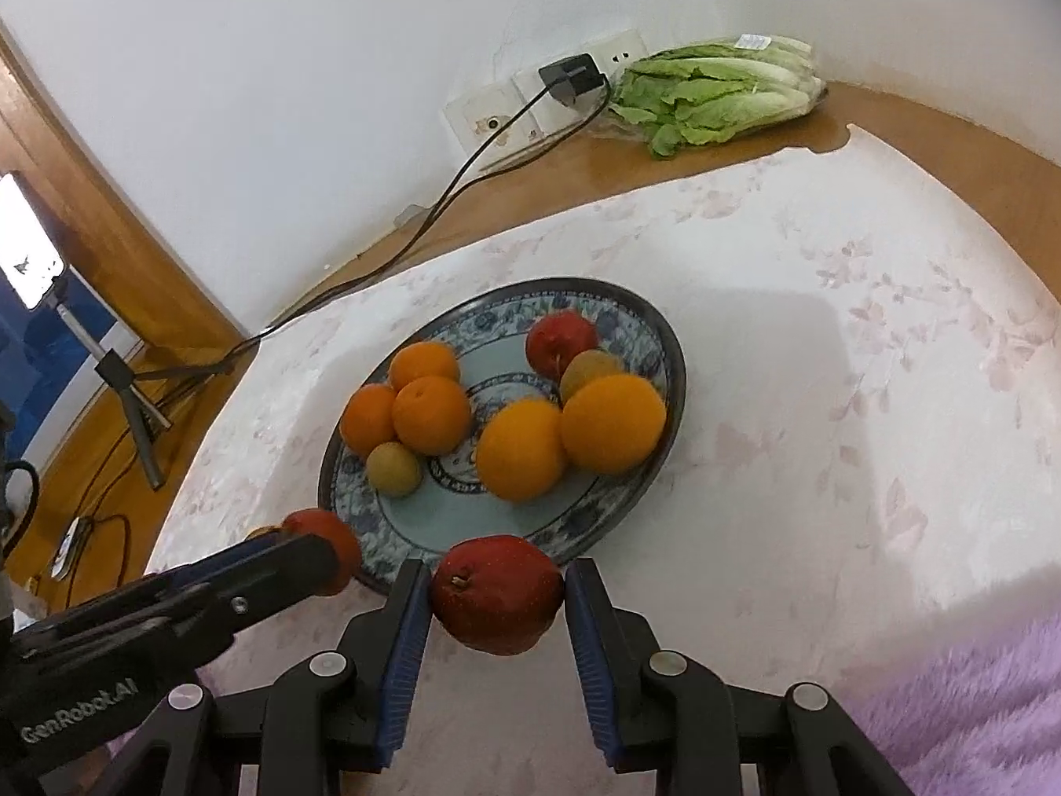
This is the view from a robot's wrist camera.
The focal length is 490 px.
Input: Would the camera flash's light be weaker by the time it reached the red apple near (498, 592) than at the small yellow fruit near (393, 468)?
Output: No.
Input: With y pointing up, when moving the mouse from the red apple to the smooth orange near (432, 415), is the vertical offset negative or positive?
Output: Positive.
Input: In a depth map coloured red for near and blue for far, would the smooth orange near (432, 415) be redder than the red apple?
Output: No.
